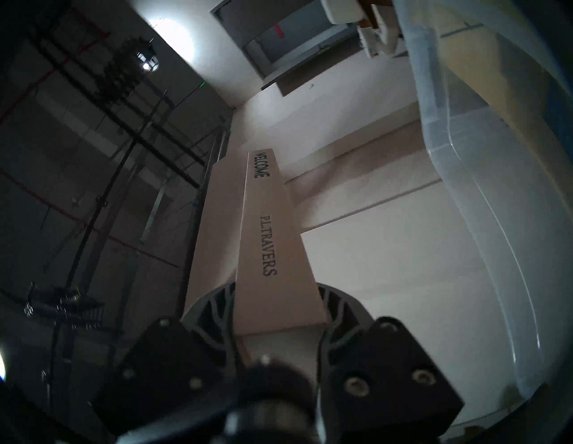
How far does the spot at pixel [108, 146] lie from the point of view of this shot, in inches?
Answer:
Around 132.2 inches.
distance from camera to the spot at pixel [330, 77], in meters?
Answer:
I'd say 2.813 meters.
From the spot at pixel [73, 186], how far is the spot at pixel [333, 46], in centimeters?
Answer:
~439.6 centimeters
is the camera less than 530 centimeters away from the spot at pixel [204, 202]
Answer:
yes
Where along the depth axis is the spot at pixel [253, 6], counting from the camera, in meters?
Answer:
I'd estimate 2.717 meters.
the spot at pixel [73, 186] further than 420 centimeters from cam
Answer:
no
